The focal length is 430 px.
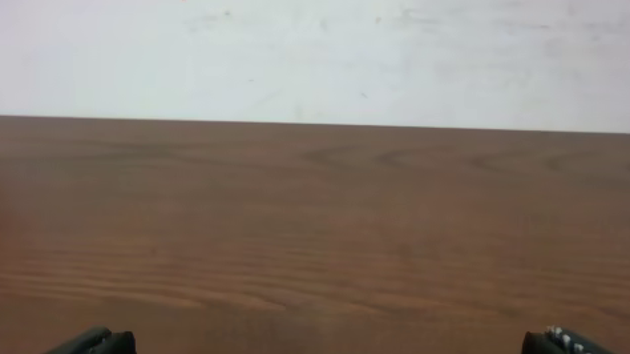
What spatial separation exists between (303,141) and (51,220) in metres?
0.296

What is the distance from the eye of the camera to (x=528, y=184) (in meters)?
0.479

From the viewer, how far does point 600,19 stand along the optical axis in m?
0.530

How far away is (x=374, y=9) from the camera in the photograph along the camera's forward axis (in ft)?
1.786

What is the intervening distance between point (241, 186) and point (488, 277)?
26.6cm

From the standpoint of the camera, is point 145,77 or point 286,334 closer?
point 286,334

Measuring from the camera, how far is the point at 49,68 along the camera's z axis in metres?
0.610

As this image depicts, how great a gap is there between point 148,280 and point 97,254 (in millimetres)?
63

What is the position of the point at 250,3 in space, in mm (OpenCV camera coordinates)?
(-80, -215, 552)

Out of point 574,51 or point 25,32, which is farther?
point 25,32

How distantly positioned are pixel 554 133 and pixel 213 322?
531 millimetres

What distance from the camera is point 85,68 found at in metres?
0.607

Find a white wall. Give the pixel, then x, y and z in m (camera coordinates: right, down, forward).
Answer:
(342, 33), at (0.035, -0.182, 0.561)

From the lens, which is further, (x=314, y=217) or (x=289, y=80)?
(x=289, y=80)

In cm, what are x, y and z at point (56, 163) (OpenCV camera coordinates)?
(-30.7, -1.6, 52.3)

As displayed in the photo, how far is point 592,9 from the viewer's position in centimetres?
52.6

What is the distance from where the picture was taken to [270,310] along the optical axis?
319 mm

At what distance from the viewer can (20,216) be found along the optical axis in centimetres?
42.7
